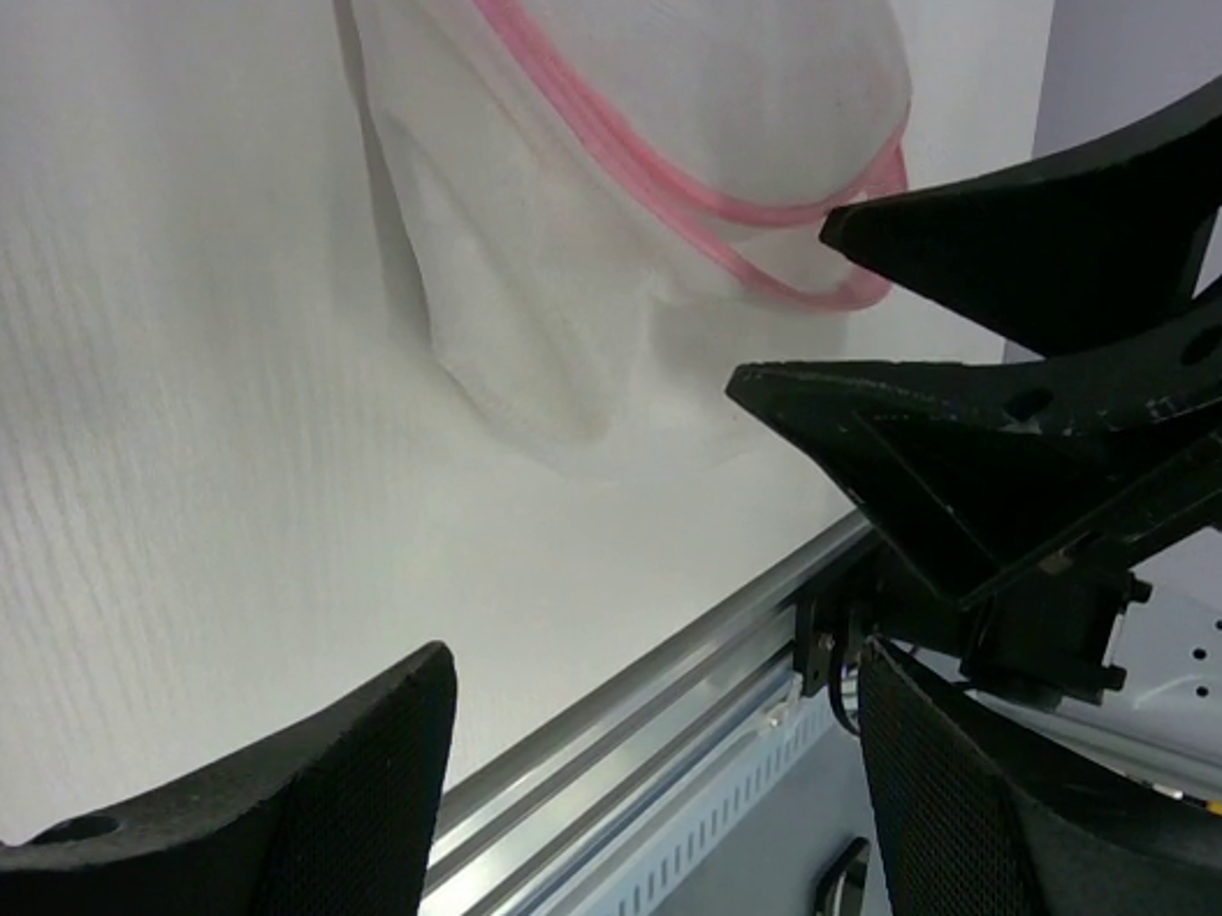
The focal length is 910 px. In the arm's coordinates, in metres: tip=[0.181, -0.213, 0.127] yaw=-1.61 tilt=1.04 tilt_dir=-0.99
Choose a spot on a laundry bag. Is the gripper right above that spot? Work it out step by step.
Laundry bag: pixel (622, 158)
Spot straight below the gripper: (236, 520)
Error right in the image ≈ 0.066 m
Error up in the image ≈ 0.080 m
Image right, in the arm's axes = (cos(yaw), sin(yaw)) = (cos(-1.61), sin(-1.61)) = (-0.039, -0.999)
Image up, in the arm's axes = (-sin(yaw), cos(yaw)) = (0.999, -0.039)
Move = error right × image right + error up × image up = 0.066 × (-0.039, -0.999) + 0.080 × (0.999, -0.039) = (0.077, -0.069) m
Goal = tip + move = (0.181, -0.213) + (0.077, -0.069) = (0.258, -0.282) m
Length of the move = √(0.077² + (-0.069)²) = 0.103 m
Lined up (within 0.02 m)? 0.103 ≥ 0.02, so no
